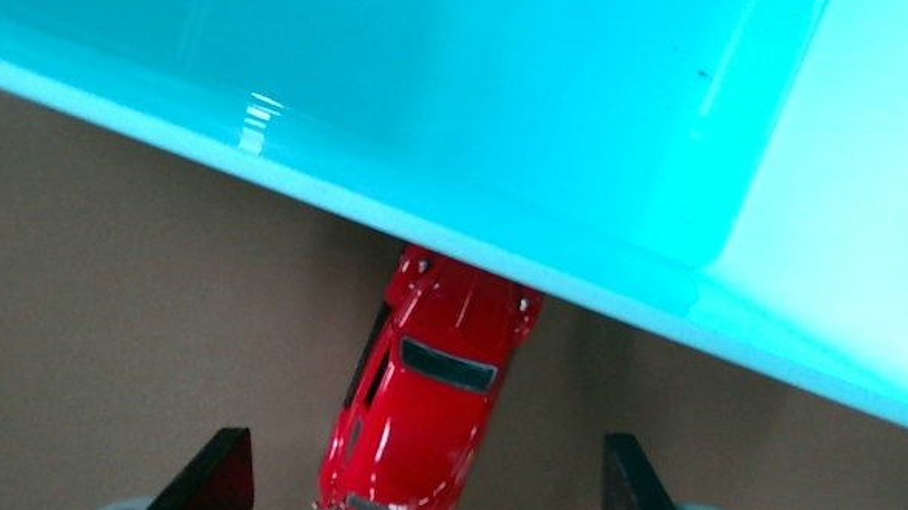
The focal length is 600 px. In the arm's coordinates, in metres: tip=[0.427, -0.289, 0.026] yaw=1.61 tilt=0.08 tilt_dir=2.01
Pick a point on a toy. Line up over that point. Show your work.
Toy: at (452, 325)
Where the gripper would land: (431, 444)
Error right in the picture ≈ 0.005 m
Error up in the picture ≈ 0.037 m
Picture right, in the arm's axes = (cos(yaw), sin(yaw)) = (cos(1.61), sin(1.61)) = (-0.039, 0.999)
Picture up, in the arm's axes = (-sin(yaw), cos(yaw)) = (-0.999, -0.039)
Move = error right · picture right + error up · picture up = 0.005 · (-0.039, 0.999) + 0.037 · (-0.999, -0.039) = (-0.037, 0.004) m
New position = tip + move = (0.427, -0.289) + (-0.037, 0.004) = (0.390, -0.285) m
Distance to move = √((-0.037)² + 0.004²) = 0.037 m
Lined up already (within 0.02 m)? 0.037 ≥ 0.02, so no
